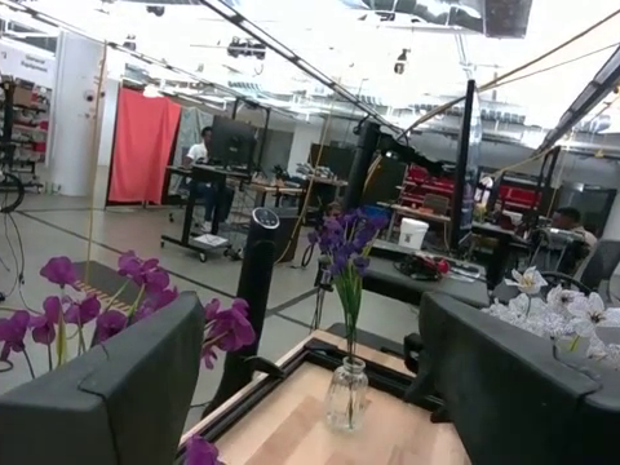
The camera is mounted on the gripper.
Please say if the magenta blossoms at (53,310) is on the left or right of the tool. left
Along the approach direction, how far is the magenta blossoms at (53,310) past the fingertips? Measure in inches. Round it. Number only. 7
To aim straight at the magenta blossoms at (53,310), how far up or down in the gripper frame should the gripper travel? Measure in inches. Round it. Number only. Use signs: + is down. 4
